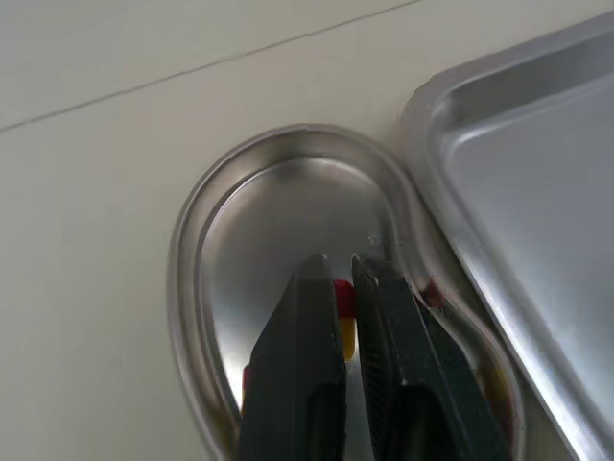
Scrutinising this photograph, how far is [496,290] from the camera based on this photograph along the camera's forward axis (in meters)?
0.146

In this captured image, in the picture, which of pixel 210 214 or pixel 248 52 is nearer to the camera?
pixel 210 214

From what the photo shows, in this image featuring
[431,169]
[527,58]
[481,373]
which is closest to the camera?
[481,373]

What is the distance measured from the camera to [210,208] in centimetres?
18.5

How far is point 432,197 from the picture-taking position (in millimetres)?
164

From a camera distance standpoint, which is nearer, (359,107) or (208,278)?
(208,278)

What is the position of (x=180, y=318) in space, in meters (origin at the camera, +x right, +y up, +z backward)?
(-0.055, -0.037, -0.157)

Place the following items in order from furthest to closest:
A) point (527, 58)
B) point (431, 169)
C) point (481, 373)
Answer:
point (527, 58) → point (431, 169) → point (481, 373)

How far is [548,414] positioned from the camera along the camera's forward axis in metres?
0.132

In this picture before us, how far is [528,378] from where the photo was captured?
13.5cm

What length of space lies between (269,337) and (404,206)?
4.66 inches

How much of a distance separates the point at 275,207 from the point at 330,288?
0.122 meters

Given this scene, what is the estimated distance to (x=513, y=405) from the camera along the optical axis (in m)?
0.124

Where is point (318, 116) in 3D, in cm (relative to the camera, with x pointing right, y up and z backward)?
(0.3, 6.6, -21.5)

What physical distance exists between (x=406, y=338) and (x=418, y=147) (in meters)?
0.131

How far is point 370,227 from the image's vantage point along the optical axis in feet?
0.587

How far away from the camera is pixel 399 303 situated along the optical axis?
7.0 centimetres

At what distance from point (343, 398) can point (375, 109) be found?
0.185 m

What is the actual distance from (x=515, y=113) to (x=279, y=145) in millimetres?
135

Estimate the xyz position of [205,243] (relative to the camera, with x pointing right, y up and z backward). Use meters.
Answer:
(-0.052, -0.006, -0.184)

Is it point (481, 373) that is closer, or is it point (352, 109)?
point (481, 373)

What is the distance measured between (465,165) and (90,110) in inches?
9.02

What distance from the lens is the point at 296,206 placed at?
19.0 centimetres
